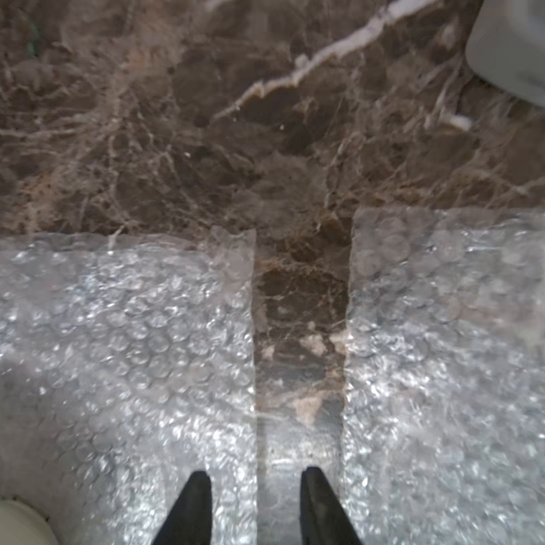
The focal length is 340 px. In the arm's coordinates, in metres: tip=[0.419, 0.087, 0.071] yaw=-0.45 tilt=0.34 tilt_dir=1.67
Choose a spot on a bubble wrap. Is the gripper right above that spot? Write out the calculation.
Bubble wrap: pixel (541, 409)
Where the gripper would land: (280, 396)
Error right in the picture ≈ 0.099 m
Error up in the picture ≈ 0.006 m, ignoring height (the point only appears below the landing spot because of the viewpoint)
Picture right, in the arm's axes = (cos(yaw), sin(yaw)) = (cos(-0.45), sin(-0.45)) = (0.900, -0.435)
Picture up, in the arm's axes = (-sin(yaw), cos(yaw)) = (0.435, 0.900)
Move = error right × picture right + error up × picture up = 0.099 × (0.900, -0.435) + 0.006 × (0.435, 0.900) = (0.092, -0.038) m
Target = tip + move = (0.419, 0.087) + (0.092, -0.038) = (0.511, 0.049) m
Distance to move = √(0.092² + (-0.038)²) = 0.100 m
Lined up (within 0.02 m)? 0.100 ≥ 0.02, so no
